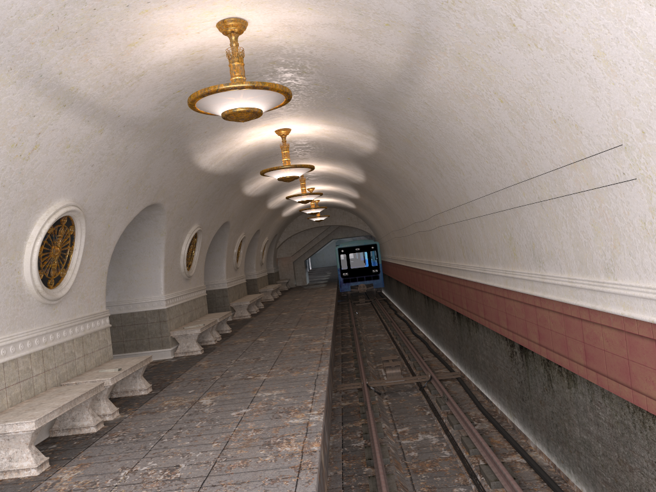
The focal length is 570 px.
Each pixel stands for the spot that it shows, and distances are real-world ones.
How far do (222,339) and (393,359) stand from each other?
3.91 m

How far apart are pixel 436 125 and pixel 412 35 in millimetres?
2036

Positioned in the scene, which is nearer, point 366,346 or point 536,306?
point 536,306

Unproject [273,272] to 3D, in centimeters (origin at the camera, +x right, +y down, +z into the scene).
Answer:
(-277, 136, 2904)

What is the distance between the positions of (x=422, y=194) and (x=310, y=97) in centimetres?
365

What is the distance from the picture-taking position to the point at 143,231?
10650 millimetres

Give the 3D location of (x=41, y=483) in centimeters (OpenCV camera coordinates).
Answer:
(-248, 205, 491)

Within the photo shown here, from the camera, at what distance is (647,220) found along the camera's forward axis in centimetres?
371

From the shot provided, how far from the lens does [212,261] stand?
55.9ft

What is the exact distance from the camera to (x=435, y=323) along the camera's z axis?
14.3 meters

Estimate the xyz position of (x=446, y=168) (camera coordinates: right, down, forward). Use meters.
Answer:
(1.69, -1.11, 8.10)

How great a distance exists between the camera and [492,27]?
4.07 meters

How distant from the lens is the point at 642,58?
10.0 feet

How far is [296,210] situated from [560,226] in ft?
70.2

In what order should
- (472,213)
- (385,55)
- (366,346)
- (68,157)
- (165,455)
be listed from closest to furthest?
1. (165,455)
2. (385,55)
3. (68,157)
4. (472,213)
5. (366,346)

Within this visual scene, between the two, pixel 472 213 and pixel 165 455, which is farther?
pixel 472 213

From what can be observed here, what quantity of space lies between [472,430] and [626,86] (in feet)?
17.2

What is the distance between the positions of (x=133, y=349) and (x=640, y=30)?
10256 mm

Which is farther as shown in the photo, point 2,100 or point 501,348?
point 501,348

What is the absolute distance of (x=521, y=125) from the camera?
4.96 metres

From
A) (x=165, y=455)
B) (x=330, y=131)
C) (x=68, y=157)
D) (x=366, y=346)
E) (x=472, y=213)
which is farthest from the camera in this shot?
(x=366, y=346)

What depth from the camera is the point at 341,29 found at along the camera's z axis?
5.50 metres

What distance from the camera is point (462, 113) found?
19.6 feet
